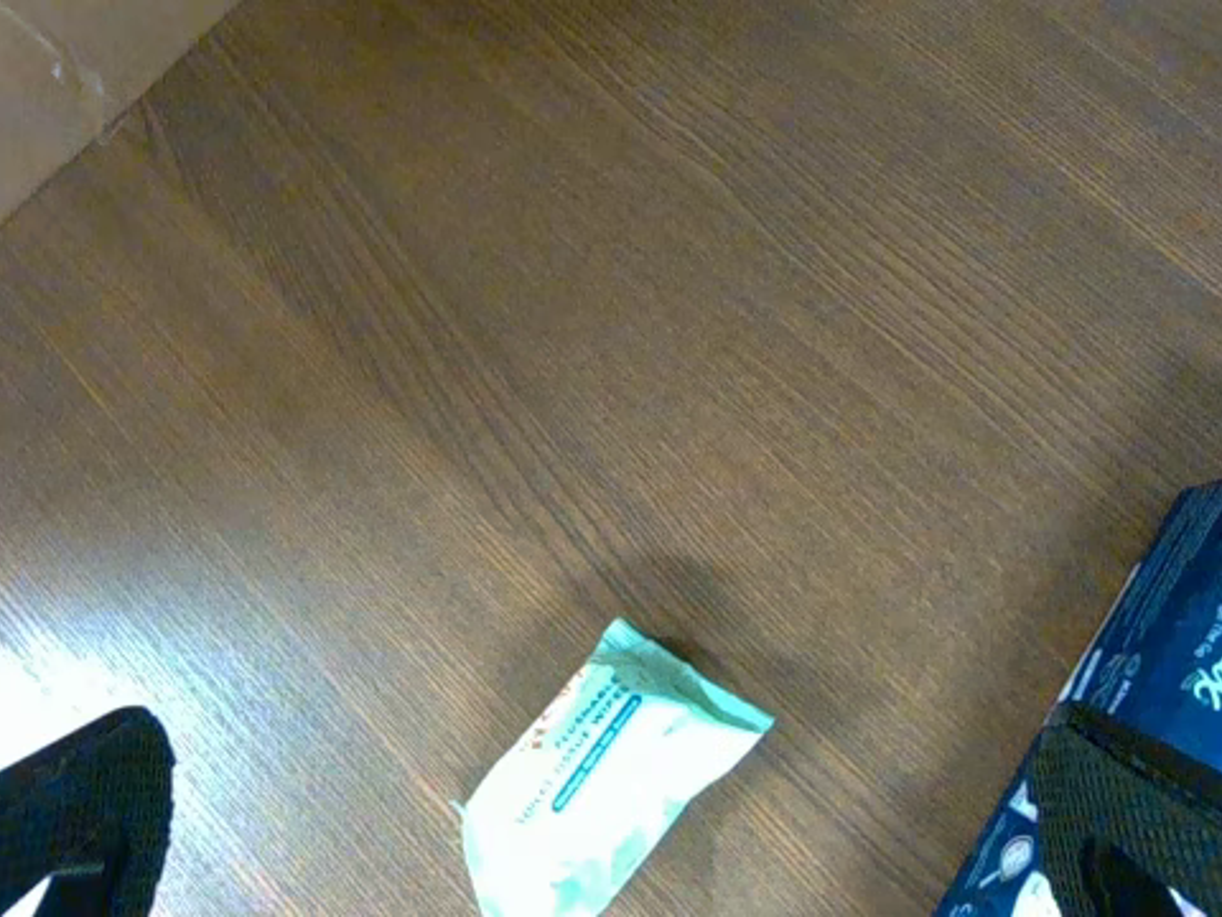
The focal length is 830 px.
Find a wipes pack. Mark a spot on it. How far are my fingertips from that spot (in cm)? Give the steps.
Where the fingertips would meet: pixel (625, 753), depth ≈ 9.5 cm
Wipes pack: pixel (640, 734), depth ≈ 28.8 cm
Forward = object depth − fingertip depth = 28.8 − 9.5 = 19.3 cm
Right of the fingertips ≈ 0.3 cm
Down from the fingertips ≈ 6.2 cm
Straight-line distance = √(forward² + right² + down²) = √(19.3² + 0.3² + 6.2²) = 20.3 cm
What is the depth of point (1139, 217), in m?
0.353
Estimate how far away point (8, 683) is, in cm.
36.4
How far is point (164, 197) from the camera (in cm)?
40.8
